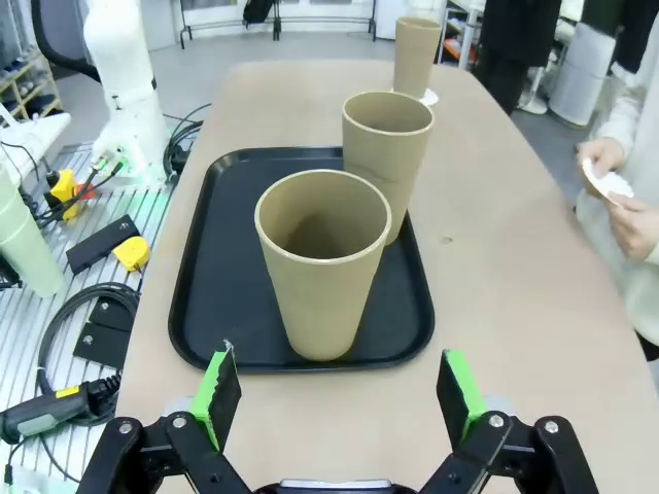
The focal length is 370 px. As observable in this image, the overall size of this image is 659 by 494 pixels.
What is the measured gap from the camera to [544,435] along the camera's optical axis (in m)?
0.082

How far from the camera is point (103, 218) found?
2.133ft

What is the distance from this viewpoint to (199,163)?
52.8 cm

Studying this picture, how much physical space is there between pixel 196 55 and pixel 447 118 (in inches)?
133.29

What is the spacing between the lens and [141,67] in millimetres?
582

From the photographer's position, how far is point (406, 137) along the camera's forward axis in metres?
0.299

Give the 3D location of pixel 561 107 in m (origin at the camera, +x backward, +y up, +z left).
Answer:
(-2.399, 1.207, -1.812)

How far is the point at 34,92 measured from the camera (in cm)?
215.1

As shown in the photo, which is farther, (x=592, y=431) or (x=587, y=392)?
(x=587, y=392)

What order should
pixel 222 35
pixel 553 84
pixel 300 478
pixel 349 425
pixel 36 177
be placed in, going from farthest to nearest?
pixel 222 35, pixel 553 84, pixel 36 177, pixel 349 425, pixel 300 478

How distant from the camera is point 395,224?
404 mm

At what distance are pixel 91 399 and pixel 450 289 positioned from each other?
0.467m

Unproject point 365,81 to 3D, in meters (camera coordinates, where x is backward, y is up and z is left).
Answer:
(-0.726, 0.375, -0.068)

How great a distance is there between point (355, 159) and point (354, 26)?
3.970 metres

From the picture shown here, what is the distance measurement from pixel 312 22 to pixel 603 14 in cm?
283.6

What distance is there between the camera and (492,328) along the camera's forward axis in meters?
0.364

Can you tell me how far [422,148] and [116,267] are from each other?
0.536 metres

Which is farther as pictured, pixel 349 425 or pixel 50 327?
pixel 50 327

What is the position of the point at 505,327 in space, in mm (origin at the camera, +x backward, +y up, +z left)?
(-364, -72, -183)

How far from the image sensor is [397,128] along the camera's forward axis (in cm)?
37.0

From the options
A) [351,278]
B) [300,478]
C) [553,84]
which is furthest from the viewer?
[553,84]

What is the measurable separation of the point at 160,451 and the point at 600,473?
0.390 meters

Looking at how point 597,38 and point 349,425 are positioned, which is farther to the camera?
point 597,38
